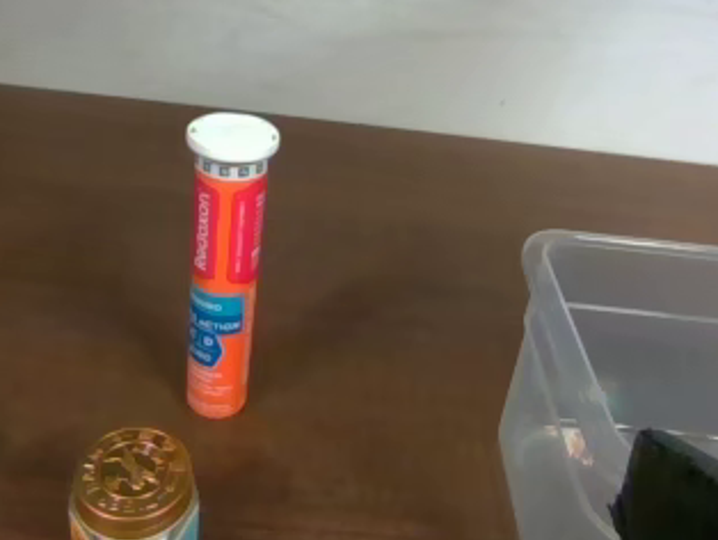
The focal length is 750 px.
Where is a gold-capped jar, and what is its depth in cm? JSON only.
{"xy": [133, 495], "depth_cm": 23.6}
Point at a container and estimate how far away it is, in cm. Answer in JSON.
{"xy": [229, 138], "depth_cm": 27.7}
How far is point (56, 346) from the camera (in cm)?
36.7
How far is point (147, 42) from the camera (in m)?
0.618
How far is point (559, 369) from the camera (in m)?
0.247
